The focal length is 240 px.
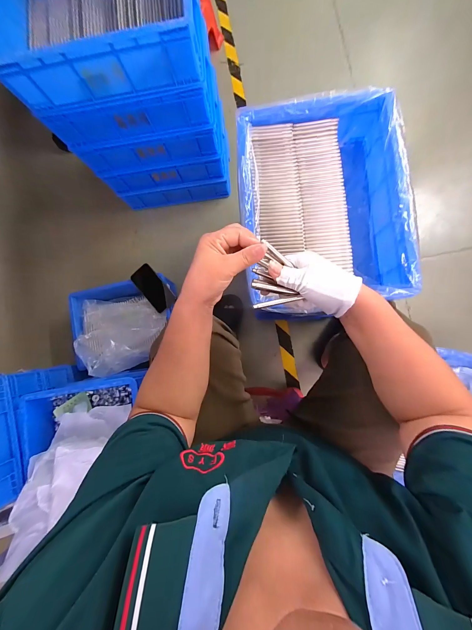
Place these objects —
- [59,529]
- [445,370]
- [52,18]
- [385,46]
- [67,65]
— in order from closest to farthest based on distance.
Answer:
[59,529], [445,370], [67,65], [52,18], [385,46]

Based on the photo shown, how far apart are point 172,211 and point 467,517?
108.0 cm

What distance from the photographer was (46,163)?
1043 mm

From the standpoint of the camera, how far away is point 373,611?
13.9 cm

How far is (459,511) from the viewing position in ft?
0.607

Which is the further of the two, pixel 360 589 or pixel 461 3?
pixel 461 3

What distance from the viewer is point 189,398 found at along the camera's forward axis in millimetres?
355

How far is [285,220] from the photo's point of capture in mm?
499

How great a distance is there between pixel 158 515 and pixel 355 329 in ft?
0.955

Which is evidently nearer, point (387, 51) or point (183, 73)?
point (183, 73)

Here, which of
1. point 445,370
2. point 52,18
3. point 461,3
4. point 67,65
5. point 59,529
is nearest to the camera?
point 59,529

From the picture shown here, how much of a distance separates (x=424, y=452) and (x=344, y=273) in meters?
0.217

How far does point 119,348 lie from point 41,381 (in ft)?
0.828

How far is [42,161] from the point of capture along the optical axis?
1.046 m

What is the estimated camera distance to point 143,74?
1.630 feet

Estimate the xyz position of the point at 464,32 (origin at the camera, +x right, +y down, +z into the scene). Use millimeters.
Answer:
(883, -1093, 935)

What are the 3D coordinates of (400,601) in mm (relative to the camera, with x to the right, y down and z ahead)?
(94, 164, 138)

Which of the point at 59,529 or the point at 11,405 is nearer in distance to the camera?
the point at 59,529

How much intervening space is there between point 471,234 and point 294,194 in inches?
32.26

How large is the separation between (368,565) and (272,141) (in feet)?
2.028

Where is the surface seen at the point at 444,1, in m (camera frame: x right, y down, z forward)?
(0.825, -1.242, 0.958)

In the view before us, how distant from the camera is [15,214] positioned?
1.056m

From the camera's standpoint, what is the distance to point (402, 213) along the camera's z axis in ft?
1.443
